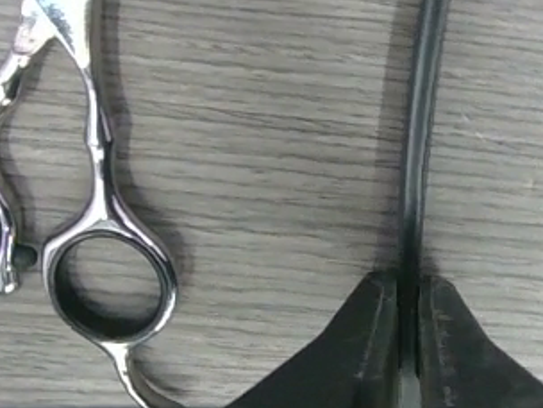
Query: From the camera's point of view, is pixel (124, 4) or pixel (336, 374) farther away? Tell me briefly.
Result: Pixel (124, 4).
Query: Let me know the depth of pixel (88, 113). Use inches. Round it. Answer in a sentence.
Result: I'd say 5 inches.
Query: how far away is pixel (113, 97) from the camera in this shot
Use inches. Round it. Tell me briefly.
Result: Maybe 5 inches.
